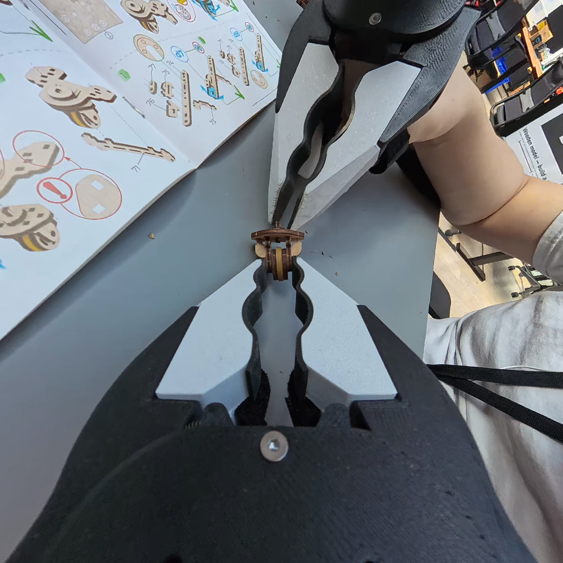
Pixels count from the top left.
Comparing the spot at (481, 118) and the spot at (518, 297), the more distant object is the spot at (518, 297).
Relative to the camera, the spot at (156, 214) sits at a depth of 13 cm.
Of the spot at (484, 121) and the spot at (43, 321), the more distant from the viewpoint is the spot at (484, 121).
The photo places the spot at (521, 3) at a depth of 228 cm.
